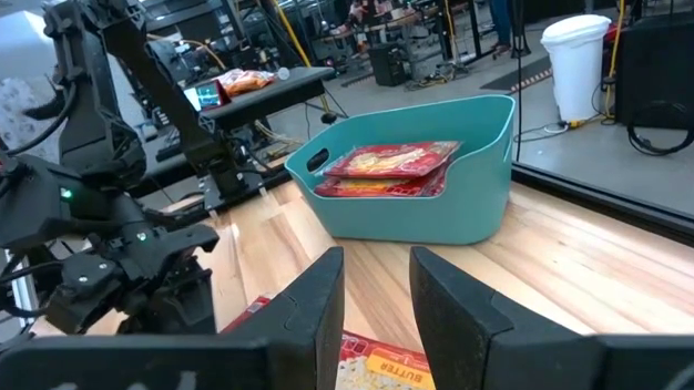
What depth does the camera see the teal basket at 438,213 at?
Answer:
385mm.
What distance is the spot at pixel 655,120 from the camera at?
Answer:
1973mm.
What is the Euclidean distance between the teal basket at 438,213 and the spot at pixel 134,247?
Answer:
307mm.
